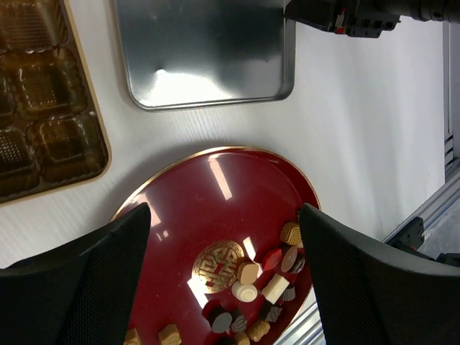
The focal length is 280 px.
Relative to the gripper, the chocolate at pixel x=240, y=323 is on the right.
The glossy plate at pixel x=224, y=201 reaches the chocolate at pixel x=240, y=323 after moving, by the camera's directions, 20 mm to the right, 161 mm down and 37 mm forward.
